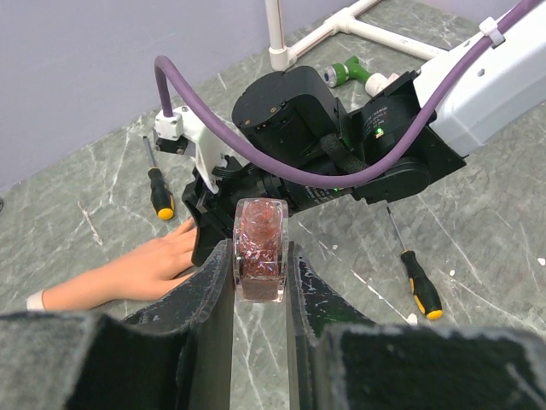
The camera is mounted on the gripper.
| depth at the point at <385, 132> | 28 centimetres |
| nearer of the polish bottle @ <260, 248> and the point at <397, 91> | the polish bottle @ <260, 248> |
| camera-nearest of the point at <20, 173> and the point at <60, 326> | the point at <60, 326> |
